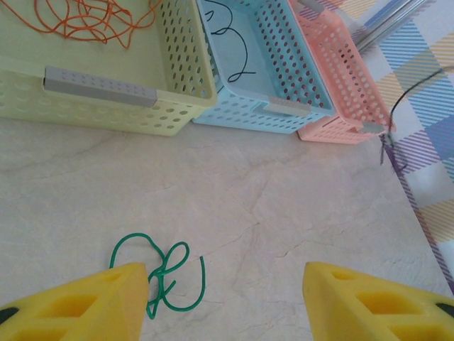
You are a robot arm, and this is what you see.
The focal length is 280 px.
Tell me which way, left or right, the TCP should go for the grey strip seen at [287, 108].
right
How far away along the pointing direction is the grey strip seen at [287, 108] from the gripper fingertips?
approx. 271 millimeters
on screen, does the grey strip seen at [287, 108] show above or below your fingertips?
above
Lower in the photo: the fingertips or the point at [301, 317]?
the point at [301, 317]
